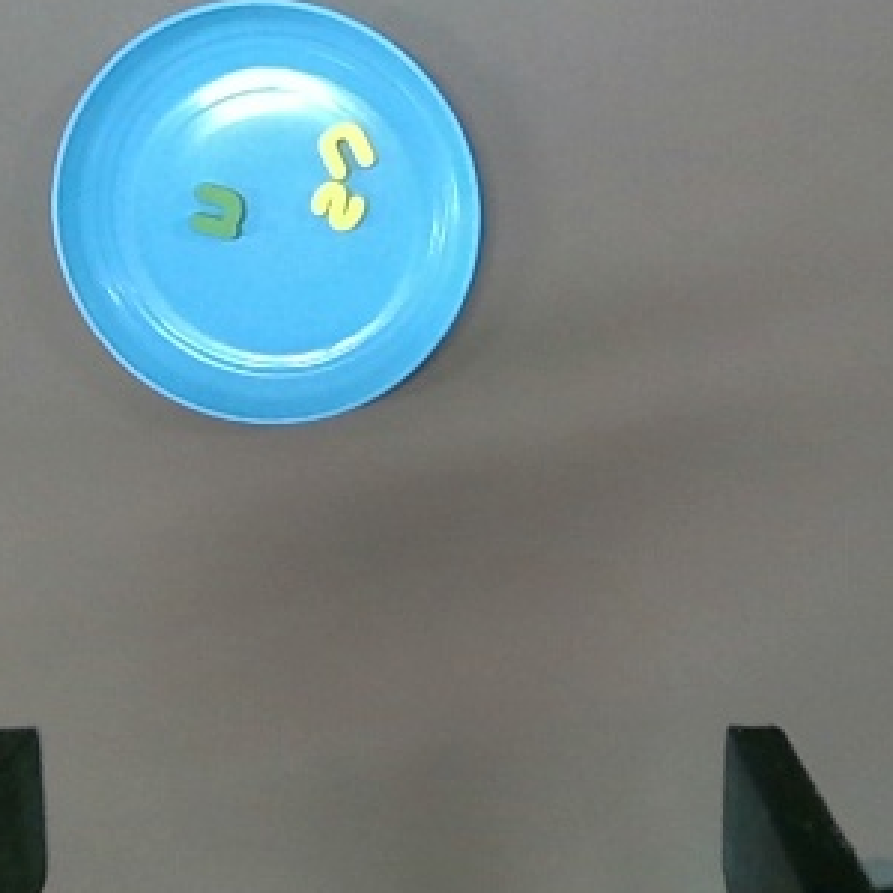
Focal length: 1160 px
Side to side, the width of the blue plate seen at (261, 174) is about 7.7 inches.
Along the camera's viewing axis, the blue plate seen at (261, 174) is 21.5 inches out.
